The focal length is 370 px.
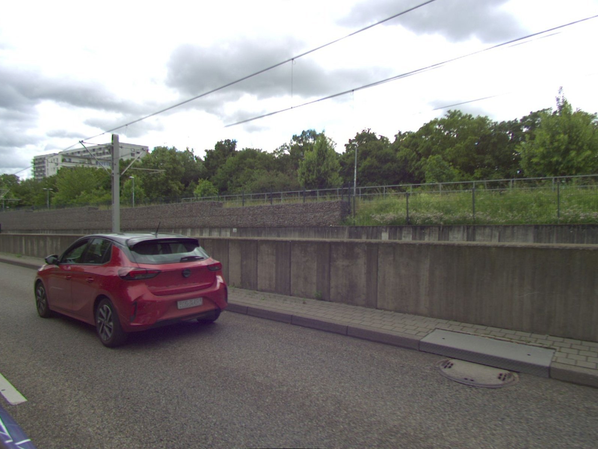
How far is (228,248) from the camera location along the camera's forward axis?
171 inches

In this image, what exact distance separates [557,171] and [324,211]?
38.6ft

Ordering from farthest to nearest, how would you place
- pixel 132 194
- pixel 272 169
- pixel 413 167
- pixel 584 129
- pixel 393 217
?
pixel 272 169
pixel 132 194
pixel 413 167
pixel 584 129
pixel 393 217

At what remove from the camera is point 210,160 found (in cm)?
6204

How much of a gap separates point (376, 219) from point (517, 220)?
5.27 metres

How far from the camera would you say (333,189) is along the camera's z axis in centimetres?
2890

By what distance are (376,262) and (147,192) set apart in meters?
55.2

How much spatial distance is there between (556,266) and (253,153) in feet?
189

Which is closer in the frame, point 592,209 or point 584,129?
point 592,209

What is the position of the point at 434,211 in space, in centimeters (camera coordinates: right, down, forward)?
(536, -51, 1495)

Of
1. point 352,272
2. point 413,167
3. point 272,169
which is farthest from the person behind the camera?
point 272,169

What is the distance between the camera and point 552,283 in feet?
14.4

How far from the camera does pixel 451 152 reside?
39.8m

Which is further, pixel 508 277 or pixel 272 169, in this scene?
pixel 272 169

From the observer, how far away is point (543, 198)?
13.8 m

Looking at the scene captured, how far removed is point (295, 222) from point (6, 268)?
12423 millimetres

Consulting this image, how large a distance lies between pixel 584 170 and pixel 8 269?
83.1 ft

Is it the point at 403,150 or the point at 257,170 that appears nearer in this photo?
the point at 403,150

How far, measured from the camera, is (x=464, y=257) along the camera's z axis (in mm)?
4974

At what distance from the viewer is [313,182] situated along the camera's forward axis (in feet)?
88.9

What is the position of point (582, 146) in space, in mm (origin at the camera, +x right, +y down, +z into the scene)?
(13722, -3660, 18500)

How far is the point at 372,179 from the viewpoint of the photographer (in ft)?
147

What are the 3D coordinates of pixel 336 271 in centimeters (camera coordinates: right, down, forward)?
(62, 76, 632)
